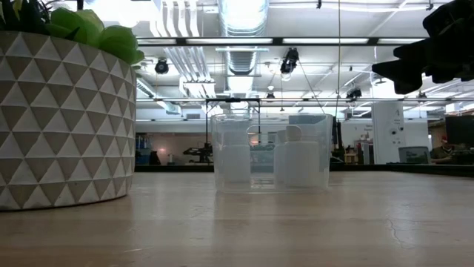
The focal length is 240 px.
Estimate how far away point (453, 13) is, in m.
0.348
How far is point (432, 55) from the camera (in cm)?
32.3
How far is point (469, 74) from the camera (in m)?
0.354
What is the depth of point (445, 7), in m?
0.351
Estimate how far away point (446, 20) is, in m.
0.359
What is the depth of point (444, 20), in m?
0.362
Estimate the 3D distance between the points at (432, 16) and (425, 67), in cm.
7.7
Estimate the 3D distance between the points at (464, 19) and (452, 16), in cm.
1.5
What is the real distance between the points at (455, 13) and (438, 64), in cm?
9.5
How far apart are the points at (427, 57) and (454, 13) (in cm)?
9.4
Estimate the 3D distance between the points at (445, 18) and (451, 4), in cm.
2.0
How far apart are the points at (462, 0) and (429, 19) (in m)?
0.047
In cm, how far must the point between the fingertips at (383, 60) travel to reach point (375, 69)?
2.6
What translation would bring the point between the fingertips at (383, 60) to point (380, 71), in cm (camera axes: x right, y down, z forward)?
1.0, 1.0, 2.5
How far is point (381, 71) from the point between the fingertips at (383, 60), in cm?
2.9
